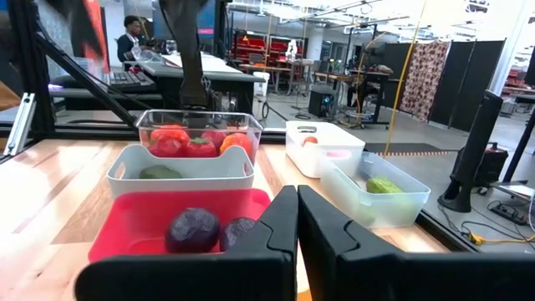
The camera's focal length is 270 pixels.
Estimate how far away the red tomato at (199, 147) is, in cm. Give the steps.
Real size: about 5.9 cm
Edge pixels: (185, 147), (215, 147)
Size in the image = 215 - 185 = 30 px
Distance from the camera = focal length * real size / size in the image = 270 * 5.9 / 30 = 53.1 cm
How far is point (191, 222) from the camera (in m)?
0.30
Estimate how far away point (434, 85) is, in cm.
413.1
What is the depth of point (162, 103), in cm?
126.2
